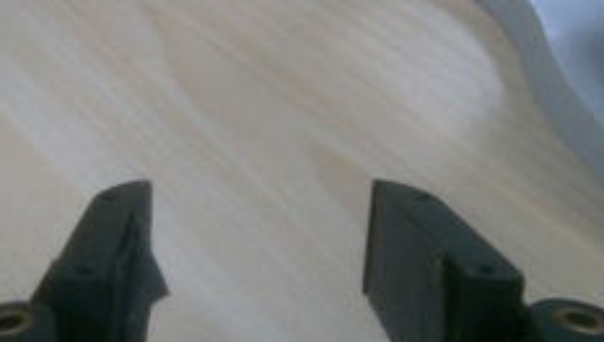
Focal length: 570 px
| the white stand located at <553, 32> vs the spot at <37, 47> farther | white stand located at <553, 32> |
| camera range to the spot at <320, 185> (centimetres) | 17.9 |
| nearest to cam (the spot at <164, 283>|the spot at <84, 34>) | spot at <164, 283> |
| range to the spot at <537, 180> (centimetres) | 19.6 |
| depth reading for the spot at <506, 177> (centimetres) | 19.5 |
| the spot at <216, 91> camera range (centimetres) | 19.1 |
